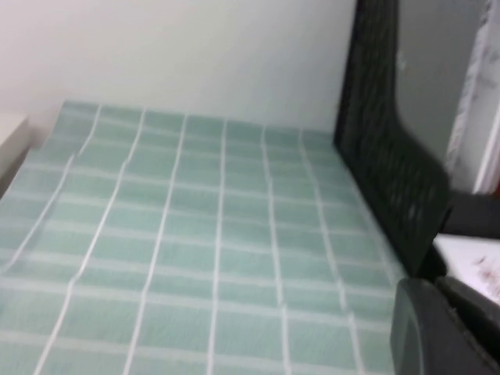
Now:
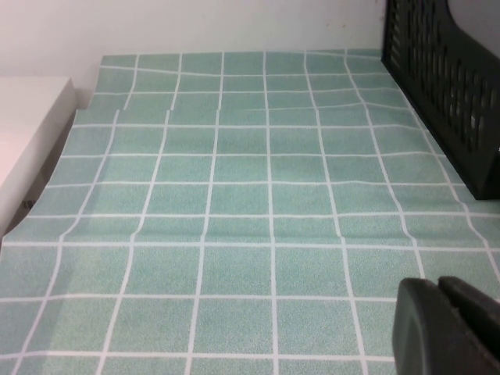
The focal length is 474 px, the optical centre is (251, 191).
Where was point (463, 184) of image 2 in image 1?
[399, 268]
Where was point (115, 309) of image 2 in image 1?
[43, 355]
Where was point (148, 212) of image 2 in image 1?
[90, 259]
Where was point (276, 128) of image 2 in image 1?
[229, 193]
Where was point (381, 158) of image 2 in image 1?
[327, 234]
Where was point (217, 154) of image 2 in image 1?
[168, 210]
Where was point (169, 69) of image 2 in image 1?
[130, 123]
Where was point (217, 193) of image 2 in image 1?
[164, 249]
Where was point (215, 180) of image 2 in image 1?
[163, 235]
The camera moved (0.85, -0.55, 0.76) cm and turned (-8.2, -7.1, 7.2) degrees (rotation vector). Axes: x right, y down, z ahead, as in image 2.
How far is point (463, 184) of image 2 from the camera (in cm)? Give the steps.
Match in image 1: (399, 268)
Lens distortion: small
Without the rotation = (399, 268) rotated by (8.2, 7.1, -7.2) degrees = (469, 178)
Parallax in x = 469 - 463 = 6 px, too small to triangulate
Depth by eye ≈ 39.5 cm
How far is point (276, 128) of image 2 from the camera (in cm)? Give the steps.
Match in image 1: (229, 193)
Lens distortion: small
Without the rotation = (229, 193) rotated by (8.2, 7.1, -7.2) degrees = (284, 124)
Parallax in x = 284 - 276 = 8 px, too small to triangulate
Depth by eye ≈ 46.7 cm
